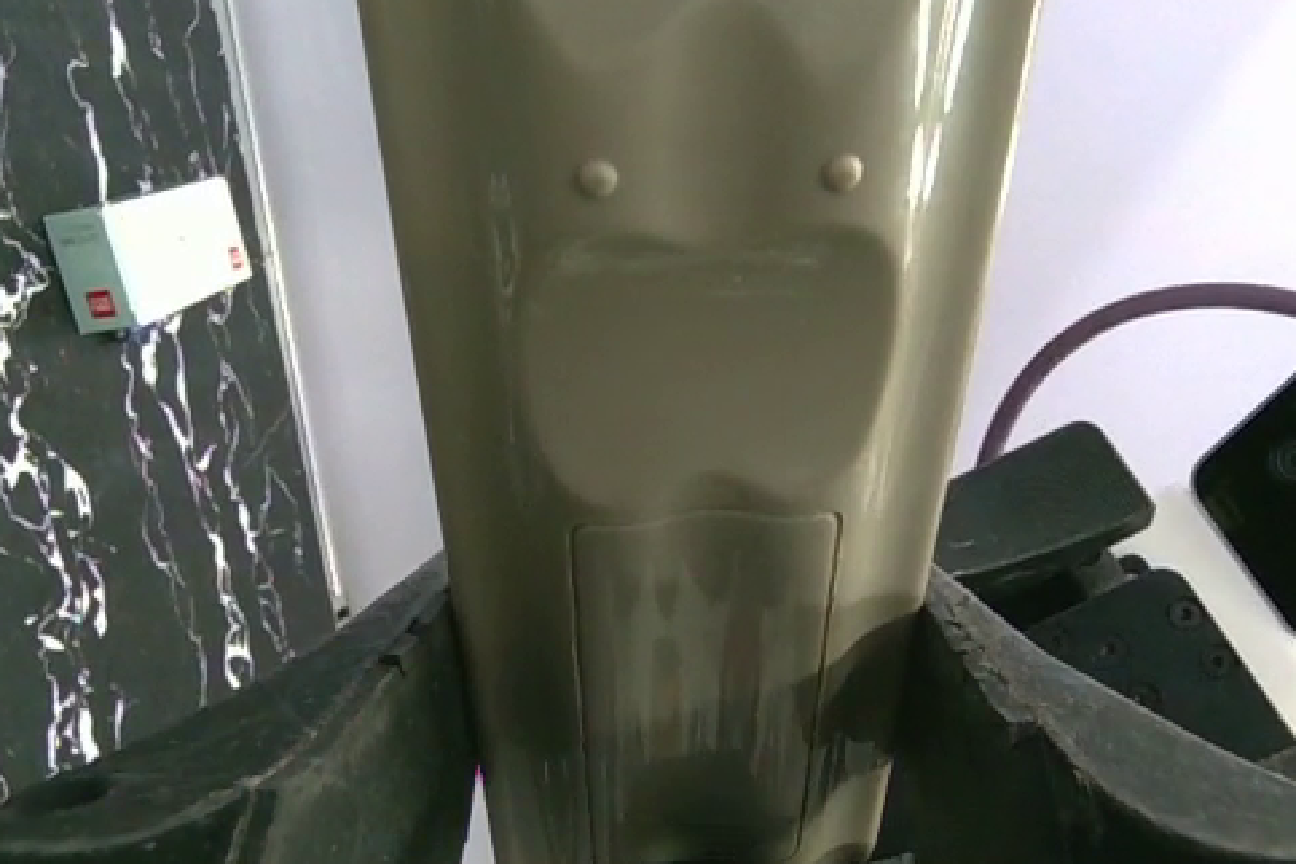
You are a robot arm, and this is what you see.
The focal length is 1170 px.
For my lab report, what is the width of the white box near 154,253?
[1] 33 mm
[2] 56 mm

[2] 56 mm

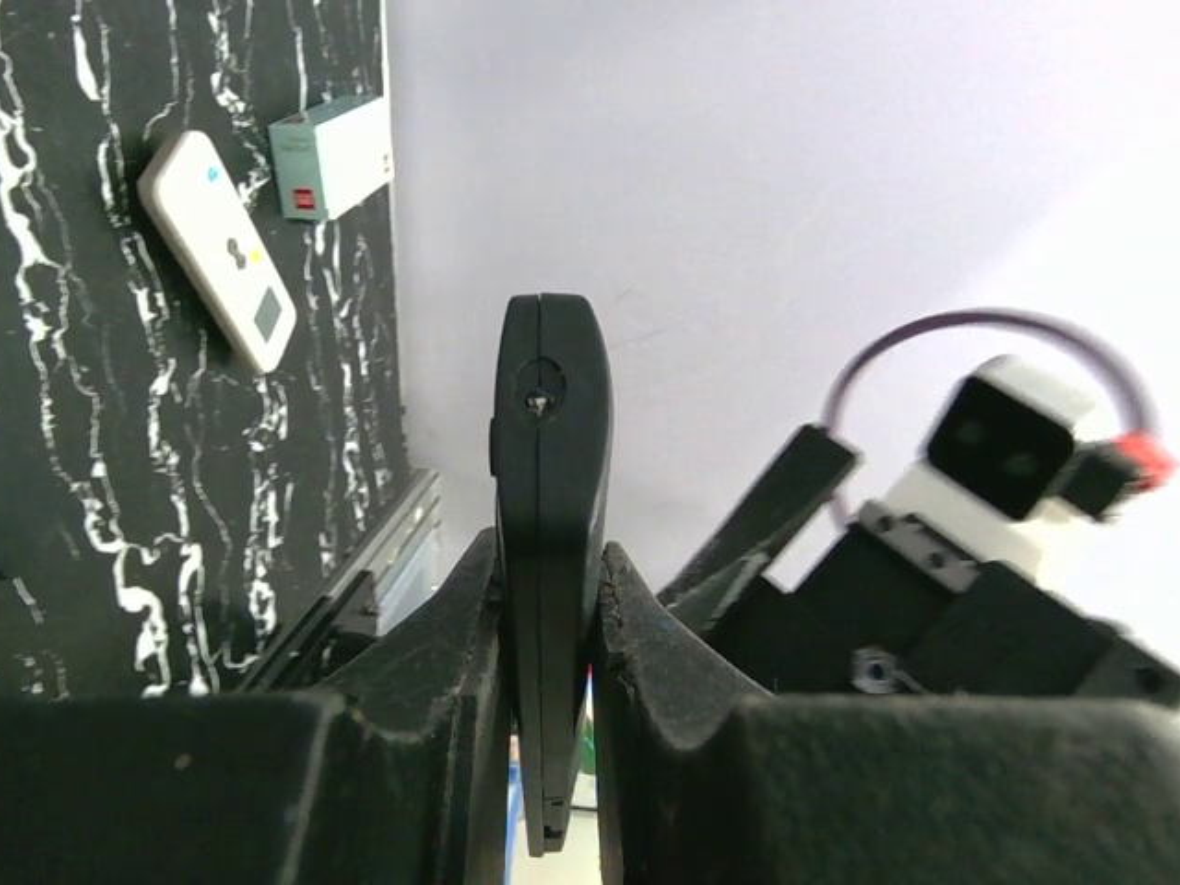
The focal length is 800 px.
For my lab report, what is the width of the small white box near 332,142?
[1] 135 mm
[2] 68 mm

[2] 68 mm

